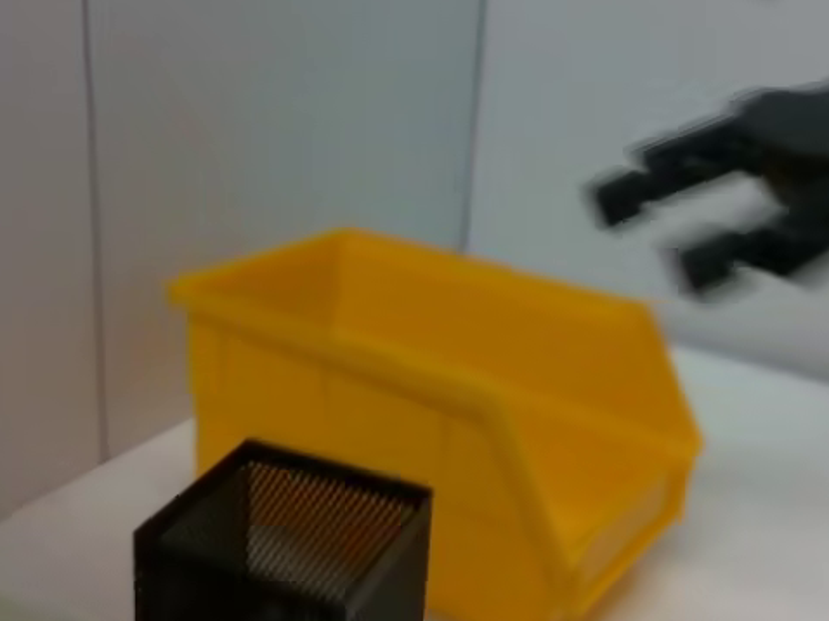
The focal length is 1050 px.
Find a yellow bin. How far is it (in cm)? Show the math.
Position in the image: (559, 415)
Opposite edges: (191, 367), (682, 499)
Size in pixels = sqrt((682 - 191)^2 + (499 - 367)^2) = 508 px
True size: about 23.7 cm
Distance = focal length * true size / size in pixels = 1050 * 23.7 / 508 = 49.0 cm
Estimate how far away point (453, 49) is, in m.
0.786
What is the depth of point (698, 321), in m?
0.785
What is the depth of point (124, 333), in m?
0.558
